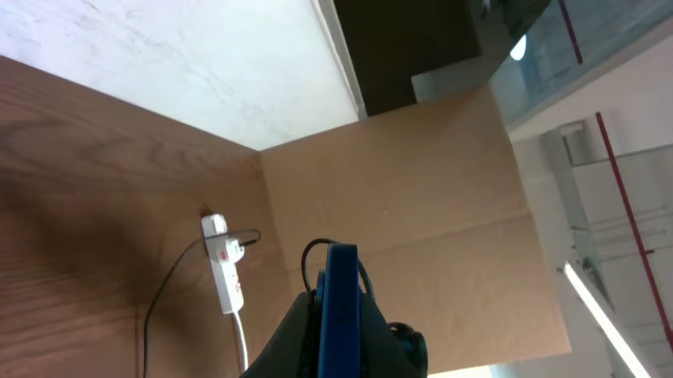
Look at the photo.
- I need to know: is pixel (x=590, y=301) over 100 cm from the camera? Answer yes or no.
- Yes.
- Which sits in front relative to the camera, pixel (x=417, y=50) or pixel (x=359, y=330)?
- Pixel (x=359, y=330).
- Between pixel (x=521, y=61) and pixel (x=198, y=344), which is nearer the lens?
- Pixel (x=198, y=344).
